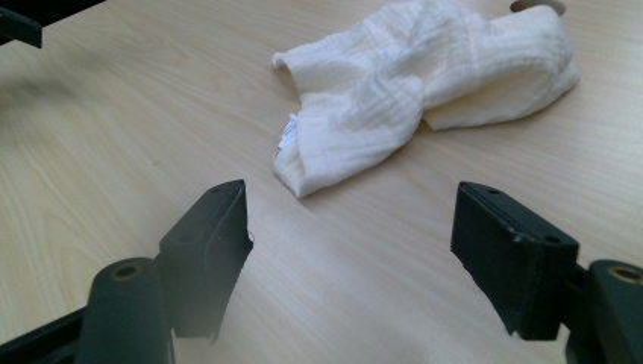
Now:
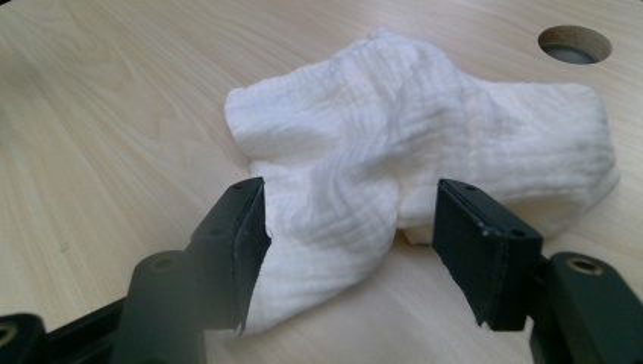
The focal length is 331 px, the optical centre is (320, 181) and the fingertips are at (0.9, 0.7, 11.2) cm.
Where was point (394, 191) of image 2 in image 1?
[419, 81]
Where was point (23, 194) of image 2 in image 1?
[113, 135]
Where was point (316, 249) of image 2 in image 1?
[364, 131]
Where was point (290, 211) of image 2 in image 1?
[340, 112]
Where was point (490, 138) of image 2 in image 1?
[483, 35]
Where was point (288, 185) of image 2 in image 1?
[333, 104]
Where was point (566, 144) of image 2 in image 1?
[535, 34]
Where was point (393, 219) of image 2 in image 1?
[421, 97]
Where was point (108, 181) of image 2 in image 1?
[182, 120]
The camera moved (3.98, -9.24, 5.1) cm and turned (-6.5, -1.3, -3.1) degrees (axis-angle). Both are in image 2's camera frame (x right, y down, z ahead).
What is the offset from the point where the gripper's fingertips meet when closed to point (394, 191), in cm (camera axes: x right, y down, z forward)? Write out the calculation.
Match in image 1: (419, 81)
Lens distortion: small
Corrected for the turn = (419, 81) rotated by (6.5, 1.3, 3.1) degrees = (438, 44)
Disparity in y = 44 - 191 = -147 px
Pixels from centre = 44 - 181 = -137 px
Depth = (focal length * move down - pixels from centre * move ahead) / disparity = (331 * (-9.24) - (-137) * 5.1) / (-147) = (-3058.44 - (-698.7)) / (-147) = -2359.74 / (-147) = 16.1 cm
Right of the camera = (x - centre x) * depth / focal length = (394 - 320) * 16.1 / 331 = 3.6 cm
Down from the camera = (y - centre y) * depth / focal length = (191 - 181) * 16.1 / 331 = 0.5 cm
Offset = (right, down, depth) - fingertips = (3.6, 0.5, 16.1) - (0.9, 0.7, 11.2) = (2.7, -0.2, 4.9) cm
Is that point where the fingertips would close? no
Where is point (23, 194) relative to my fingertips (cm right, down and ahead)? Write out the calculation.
Match in image 1: (113, 135)
Lens distortion: small
Corrected for the turn = (113, 135) rotated by (6.5, 1.3, 3.1) degrees = (122, 86)
Disparity in y = 86 - 194 = -108 px
Pixels from centre = 86 - 181 = -95 px
Depth = (focal length * move down - pixels from centre * move ahead) / disparity = (331 * (-9.24) - (-95) * 5.1) / (-108) = (-3058.44 - (-484.5)) / (-108) = -2573.94 / (-108) = 23.8 cm
Right of the camera ≈ -21.6 cm
Down from the camera ≈ 1.0 cm
Offset = (right, down, depth) - fingertips = (-21.6, 1.0, 23.8) - (0.9, 0.7, 11.2) = (-22.5, 0.3, 12.6) cm
Is that point where the fingertips would close? no
